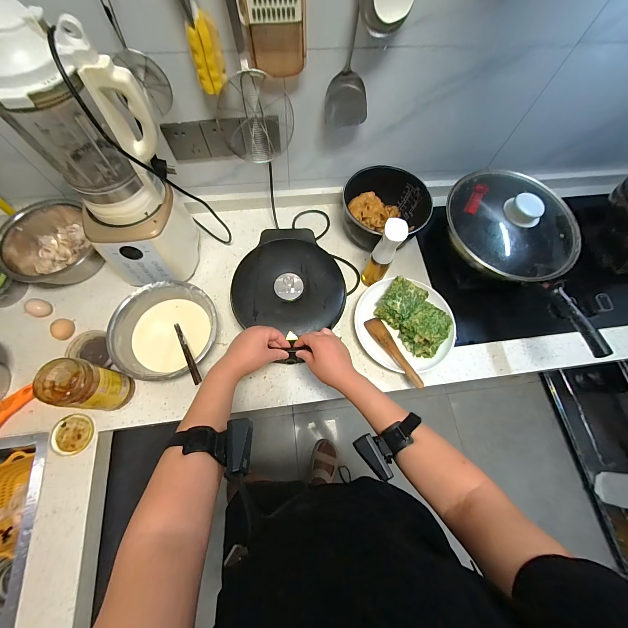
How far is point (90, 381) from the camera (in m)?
0.533
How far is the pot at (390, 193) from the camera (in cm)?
80.1
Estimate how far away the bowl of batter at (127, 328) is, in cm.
66.8
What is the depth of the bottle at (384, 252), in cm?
68.1
